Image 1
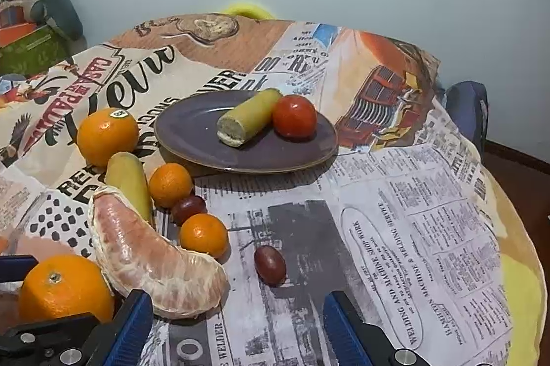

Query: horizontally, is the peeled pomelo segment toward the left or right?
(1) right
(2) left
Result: 2
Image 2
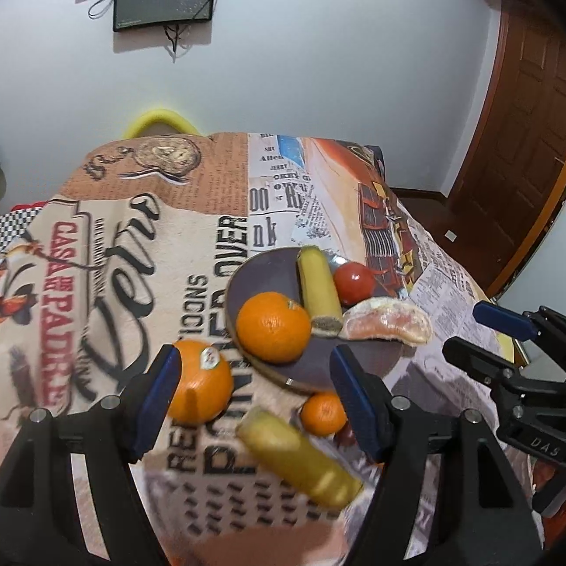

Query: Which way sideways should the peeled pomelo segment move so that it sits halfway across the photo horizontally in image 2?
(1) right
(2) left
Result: 2
